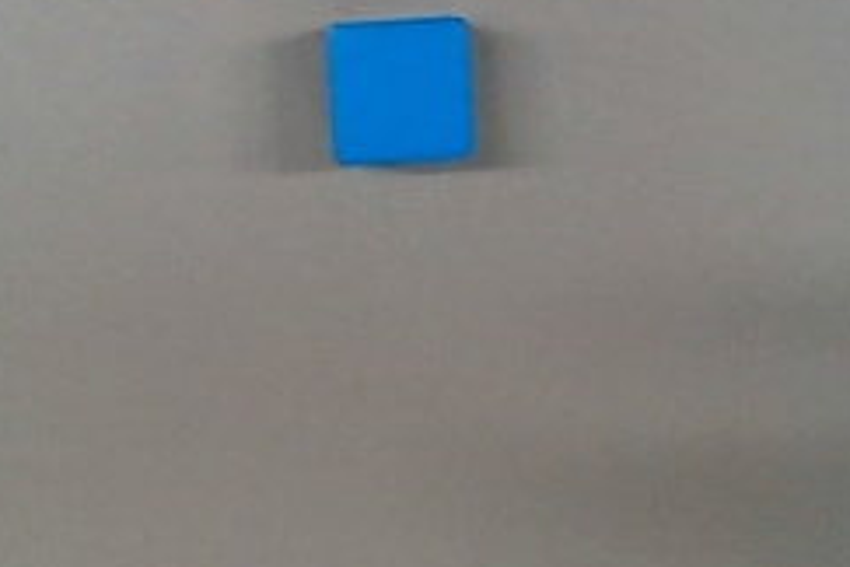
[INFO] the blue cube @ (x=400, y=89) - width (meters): 0.05
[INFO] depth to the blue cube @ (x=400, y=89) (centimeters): 47
